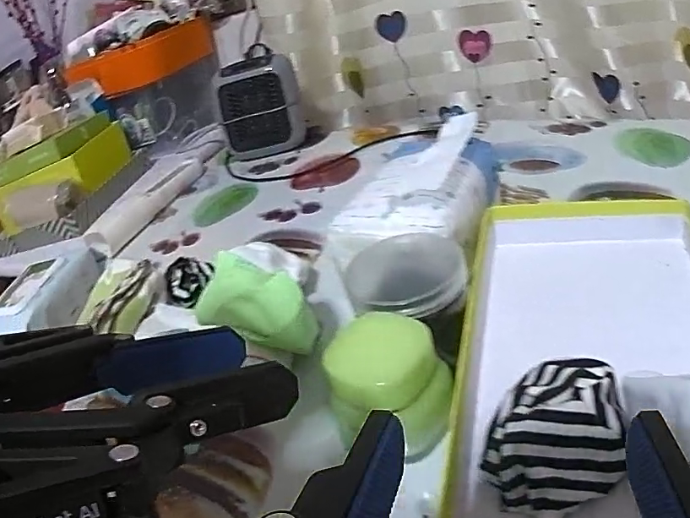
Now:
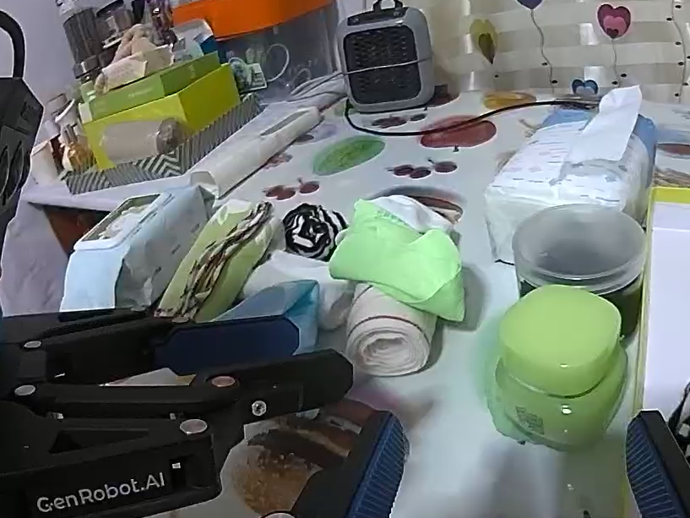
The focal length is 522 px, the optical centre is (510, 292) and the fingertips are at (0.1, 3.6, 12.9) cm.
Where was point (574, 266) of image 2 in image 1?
[400, 293]
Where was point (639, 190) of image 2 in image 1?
[473, 212]
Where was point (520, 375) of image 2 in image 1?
[340, 397]
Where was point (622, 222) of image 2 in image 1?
[441, 247]
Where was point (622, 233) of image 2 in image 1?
[441, 257]
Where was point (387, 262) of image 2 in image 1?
[241, 306]
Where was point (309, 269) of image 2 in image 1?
[184, 319]
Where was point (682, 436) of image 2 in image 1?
[497, 439]
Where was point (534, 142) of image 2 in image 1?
[375, 178]
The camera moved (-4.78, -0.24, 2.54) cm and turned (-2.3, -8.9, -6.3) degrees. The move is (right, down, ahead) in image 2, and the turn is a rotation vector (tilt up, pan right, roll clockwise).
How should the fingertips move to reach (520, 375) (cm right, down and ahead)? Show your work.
In image 1: (340, 397)
Lens distortion: too large to triangulate
Estimated depth ≈ 21.5 cm
Right of the camera = (x - centre x) * depth / focal length = (520 - 510) * 21.5 / 522 = 0.4 cm
Down from the camera = (y - centre y) * depth / focal length = (375 - 292) * 21.5 / 522 = 3.4 cm
Offset = (right, down, depth) - fingertips = (0.4, 3.4, 21.5) - (0.1, 3.6, 12.9) = (0.3, -0.2, 8.6) cm
Between the fingers? no
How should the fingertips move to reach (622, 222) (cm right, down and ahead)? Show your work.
In image 1: (441, 247)
Lens distortion: small
Without the rotation = (441, 247) rotated by (2.3, 8.9, 6.3) degrees = (529, 223)
Disparity in x = 529 - 622 = -93 px
Pixels from centre = 529 - 510 = 19 px
Depth = (focal length * move right - pixels from centre * move ahead) / disparity = (522 * (-4.78) - 19 * 2.54) / (-93) = (-2495.16 - 48.26) / (-93) = -2543.42 / (-93) = 27.3 cm
Right of the camera = (x - centre x) * depth / focal length = (622 - 510) * 27.3 / 522 = 5.9 cm
Down from the camera = (y - centre y) * depth / focal length = (222 - 292) * 27.3 / 522 = -3.7 cm
Offset = (right, down, depth) - fingertips = (5.9, -3.7, 27.3) - (0.1, 3.6, 12.9) = (5.8, -7.3, 14.4) cm
Between the fingers? no
